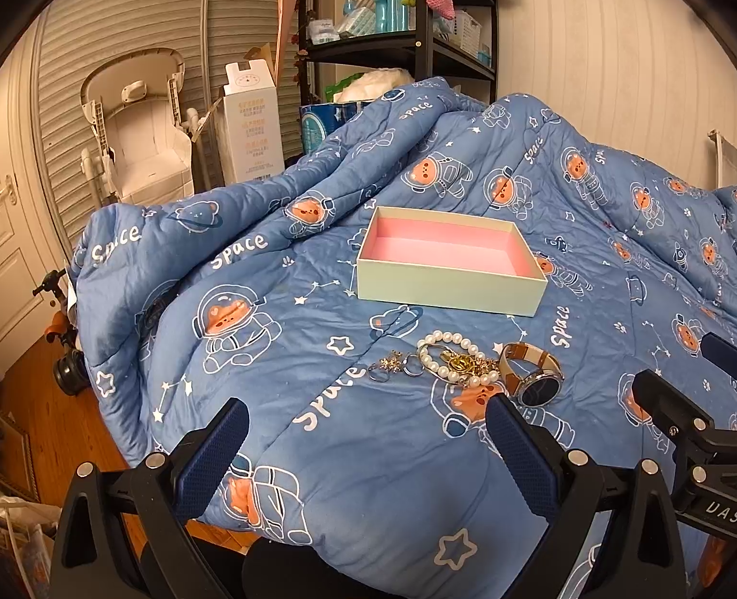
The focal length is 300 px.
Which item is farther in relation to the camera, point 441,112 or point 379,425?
point 441,112

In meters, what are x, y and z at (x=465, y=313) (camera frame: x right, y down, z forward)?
(0.100, 0.014, 0.294)

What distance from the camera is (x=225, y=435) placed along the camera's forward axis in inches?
3.37

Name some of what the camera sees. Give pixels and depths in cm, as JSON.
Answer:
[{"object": "open box", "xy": [446, 283], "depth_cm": 28.2}, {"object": "white carton", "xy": [248, 129], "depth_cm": 50.6}]

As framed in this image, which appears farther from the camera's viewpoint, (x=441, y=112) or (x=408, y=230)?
(x=441, y=112)

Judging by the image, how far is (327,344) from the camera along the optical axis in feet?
0.830

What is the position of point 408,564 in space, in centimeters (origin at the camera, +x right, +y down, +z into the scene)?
(2.4, 15.2, 11.7)

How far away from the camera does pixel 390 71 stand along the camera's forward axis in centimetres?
69.1

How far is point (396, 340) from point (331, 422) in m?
0.102

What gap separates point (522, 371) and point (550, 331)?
7.5 cm

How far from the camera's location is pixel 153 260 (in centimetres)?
24.2

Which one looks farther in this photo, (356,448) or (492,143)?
(492,143)

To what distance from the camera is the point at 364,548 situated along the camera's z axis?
4.99 inches

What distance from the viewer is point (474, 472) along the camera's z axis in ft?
0.523

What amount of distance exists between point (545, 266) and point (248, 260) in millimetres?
398

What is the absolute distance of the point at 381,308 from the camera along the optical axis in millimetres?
298

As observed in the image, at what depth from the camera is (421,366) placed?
23.9cm

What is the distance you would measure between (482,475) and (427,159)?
0.441m
